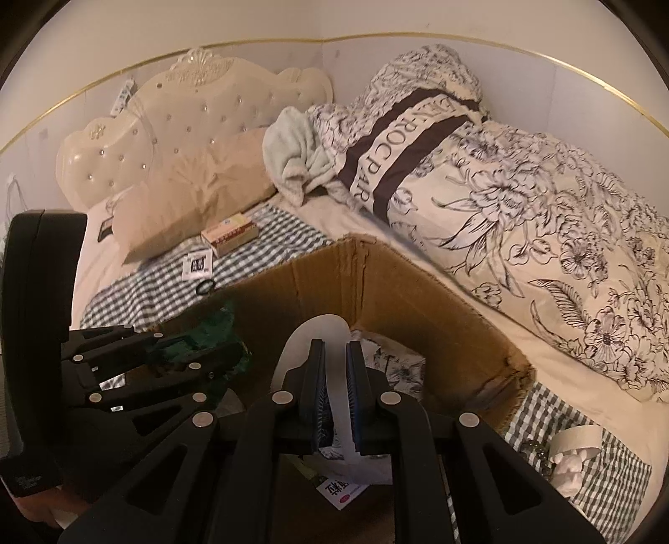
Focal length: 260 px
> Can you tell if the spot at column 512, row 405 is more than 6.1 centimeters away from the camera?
yes
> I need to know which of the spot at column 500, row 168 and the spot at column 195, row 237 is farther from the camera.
the spot at column 195, row 237
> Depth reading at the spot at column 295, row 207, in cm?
about 62.1 centimeters
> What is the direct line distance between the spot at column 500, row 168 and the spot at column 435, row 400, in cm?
about 36.6 centimeters
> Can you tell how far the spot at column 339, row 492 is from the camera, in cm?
about 14.7 centimeters
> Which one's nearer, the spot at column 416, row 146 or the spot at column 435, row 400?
the spot at column 435, row 400
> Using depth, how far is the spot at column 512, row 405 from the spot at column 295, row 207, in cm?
about 60.0 centimeters
